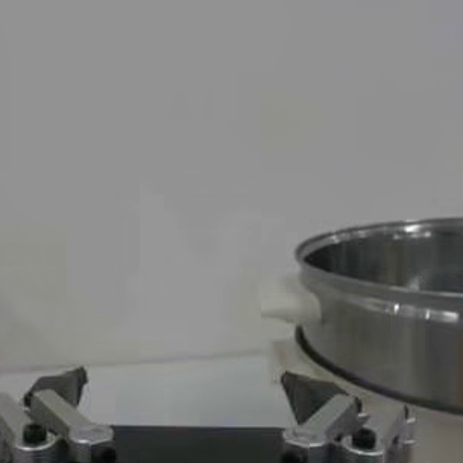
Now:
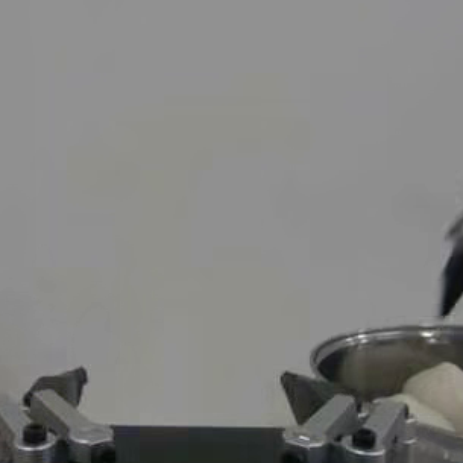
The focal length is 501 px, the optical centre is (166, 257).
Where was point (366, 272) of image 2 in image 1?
[353, 181]
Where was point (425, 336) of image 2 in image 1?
[407, 231]
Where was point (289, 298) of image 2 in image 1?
[277, 212]
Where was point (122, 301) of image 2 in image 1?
[112, 225]
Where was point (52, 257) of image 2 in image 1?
[39, 186]
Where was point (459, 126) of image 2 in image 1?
[443, 25]
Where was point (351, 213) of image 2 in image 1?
[336, 122]
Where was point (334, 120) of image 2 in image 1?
[316, 26]
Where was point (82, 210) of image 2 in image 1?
[66, 136]
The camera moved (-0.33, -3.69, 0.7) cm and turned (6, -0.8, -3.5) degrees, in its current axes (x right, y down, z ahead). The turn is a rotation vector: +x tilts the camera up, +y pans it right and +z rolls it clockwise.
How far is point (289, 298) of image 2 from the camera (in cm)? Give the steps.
Same point in image 1: (277, 212)
Lens distortion: small
Without the rotation = (277, 212) rotated by (-6, 0.8, 3.5) degrees = (285, 272)
Parallax in y = 272 - 298 = -26 px
Pixels from centre = 272 - 257 = 15 px
Depth = (focal length * move down - pixels from centre * move ahead) / parallax = (501 * (-3.69) - 15 * 0.7) / (-26) = (-1848.69 - 10.5) / (-26) = -1859.19 / (-26) = 71.5 cm
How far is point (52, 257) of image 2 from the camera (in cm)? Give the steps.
Same point in image 1: (39, 186)
Lens distortion: small
Without the rotation = (39, 186) rotated by (-6, 0.8, 3.5) degrees = (51, 232)
Parallax in y = 232 - 257 = -25 px
Pixels from centre = 232 - 257 = -25 px
Depth = (focal length * move down - pixels from centre * move ahead) / parallax = (501 * (-3.69) - (-25) * 0.7) / (-25) = (-1848.69 - (-17.5)) / (-25) = -1831.19 / (-25) = 73.2 cm
